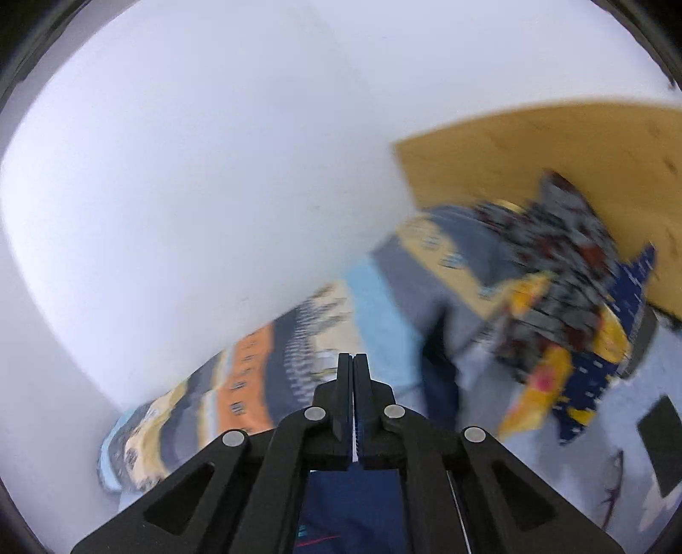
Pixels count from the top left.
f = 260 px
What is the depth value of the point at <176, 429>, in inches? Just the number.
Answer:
23.4
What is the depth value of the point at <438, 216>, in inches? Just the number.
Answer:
21.7
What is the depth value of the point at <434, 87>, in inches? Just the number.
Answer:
23.9
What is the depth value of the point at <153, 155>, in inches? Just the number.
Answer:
27.2
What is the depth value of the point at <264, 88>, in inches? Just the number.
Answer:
29.2
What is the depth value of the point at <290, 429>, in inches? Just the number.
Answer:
2.7
